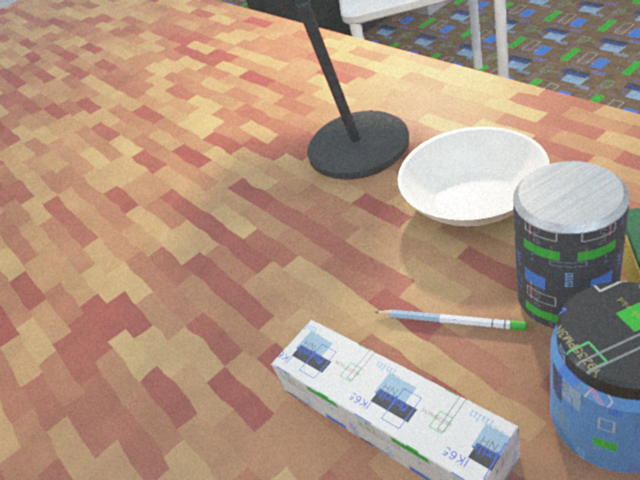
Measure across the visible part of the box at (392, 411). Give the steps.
Real size ≈ 17.9 cm
Edge pixels: (280, 354), (509, 471)
Apparent size = √((509 - 280)² + (471 - 354)²) = 257 px
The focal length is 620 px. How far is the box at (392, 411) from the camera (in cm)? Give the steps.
Distance from the camera = focal length × real size / apparent size = 620 × 17.9 / 257 = 43.2 cm
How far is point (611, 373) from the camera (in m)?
0.331
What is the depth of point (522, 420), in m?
0.426
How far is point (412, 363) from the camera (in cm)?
48.1
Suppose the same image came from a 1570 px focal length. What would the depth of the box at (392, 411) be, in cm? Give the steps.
Distance from the camera = focal length × real size / apparent size = 1570 × 17.9 / 257 = 109.4 cm
